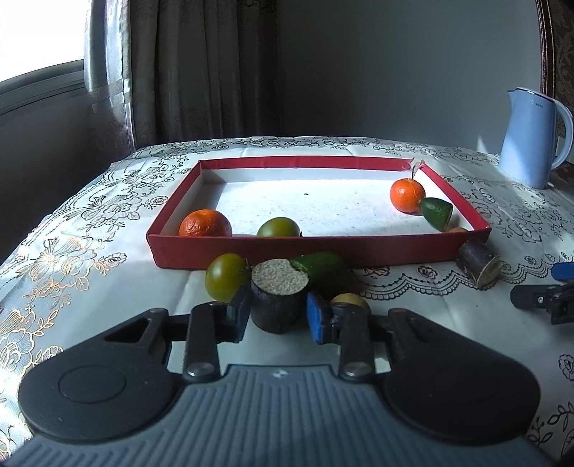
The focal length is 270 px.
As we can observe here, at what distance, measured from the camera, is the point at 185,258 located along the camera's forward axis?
0.20 meters

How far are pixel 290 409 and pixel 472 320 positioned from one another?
0.18 m

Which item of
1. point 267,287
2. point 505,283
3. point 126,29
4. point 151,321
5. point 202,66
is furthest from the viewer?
point 202,66

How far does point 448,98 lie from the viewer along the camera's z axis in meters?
0.91

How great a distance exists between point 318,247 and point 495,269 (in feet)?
0.52

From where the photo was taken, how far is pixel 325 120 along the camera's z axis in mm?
1182

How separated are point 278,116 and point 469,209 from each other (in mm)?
1159

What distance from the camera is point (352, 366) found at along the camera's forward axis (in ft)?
0.20

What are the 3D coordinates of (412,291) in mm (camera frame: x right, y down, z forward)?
(103, 49, 185)

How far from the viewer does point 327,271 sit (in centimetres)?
16.6

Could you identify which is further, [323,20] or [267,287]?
[323,20]

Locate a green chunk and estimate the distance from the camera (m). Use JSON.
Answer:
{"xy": [321, 265], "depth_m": 0.168}

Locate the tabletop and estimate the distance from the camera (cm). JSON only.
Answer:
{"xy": [90, 273], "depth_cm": 19.8}

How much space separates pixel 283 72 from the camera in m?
1.13

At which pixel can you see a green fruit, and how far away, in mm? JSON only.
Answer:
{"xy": [226, 276], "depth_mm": 168}

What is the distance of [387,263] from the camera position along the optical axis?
206mm

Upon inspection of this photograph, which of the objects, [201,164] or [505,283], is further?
[201,164]

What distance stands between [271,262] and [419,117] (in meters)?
1.18

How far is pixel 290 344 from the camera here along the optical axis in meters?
0.15

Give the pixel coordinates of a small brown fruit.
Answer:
[348, 299]

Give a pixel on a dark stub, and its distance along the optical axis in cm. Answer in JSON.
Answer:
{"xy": [278, 297], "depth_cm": 14.3}

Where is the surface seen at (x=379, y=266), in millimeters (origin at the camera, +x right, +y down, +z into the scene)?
(82, 31, 207)
